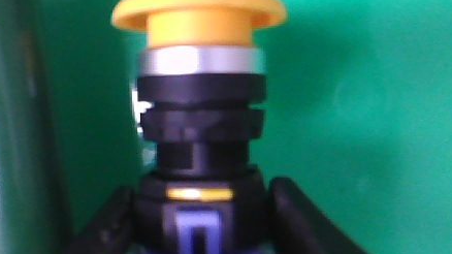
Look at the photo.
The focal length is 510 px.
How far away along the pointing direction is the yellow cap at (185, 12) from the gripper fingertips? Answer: The yellow cap at (185, 12) is 0.007 m ahead.
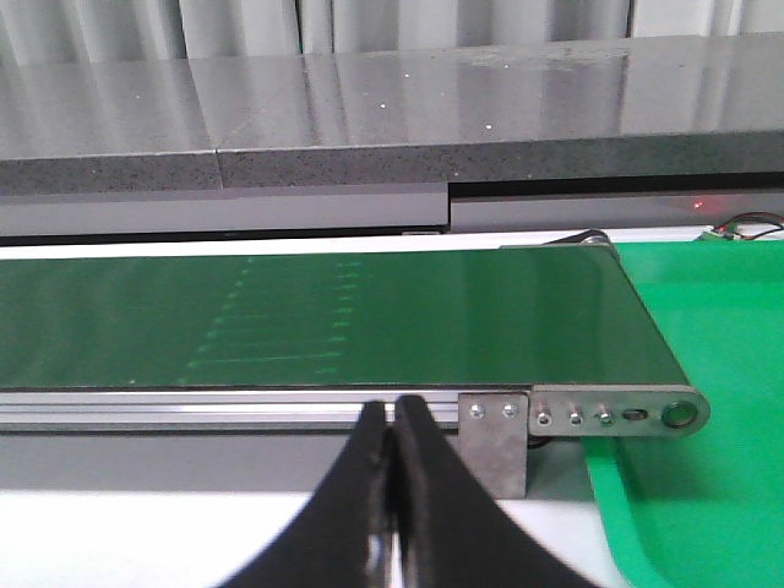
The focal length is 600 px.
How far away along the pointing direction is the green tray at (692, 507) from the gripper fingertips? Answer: The green tray at (692, 507) is 0.147 m ahead.
